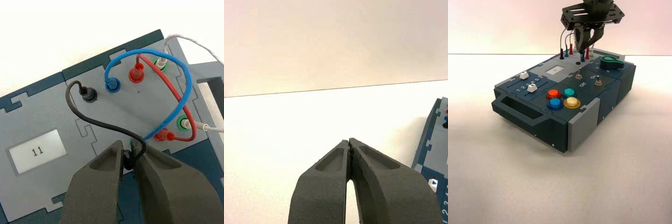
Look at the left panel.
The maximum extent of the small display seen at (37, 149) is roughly 5.0 cm.
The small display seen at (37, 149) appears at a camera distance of 18.5 cm.
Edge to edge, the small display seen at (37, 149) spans 2.6 cm.
